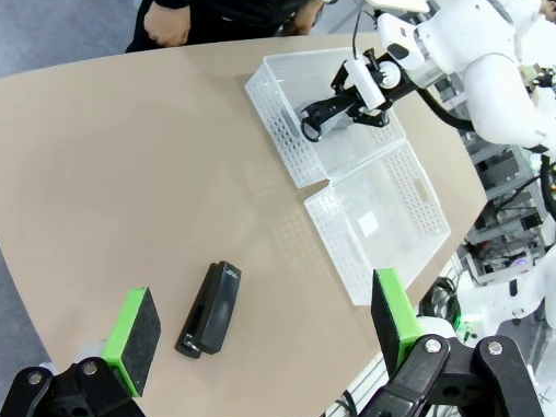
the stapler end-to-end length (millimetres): 120
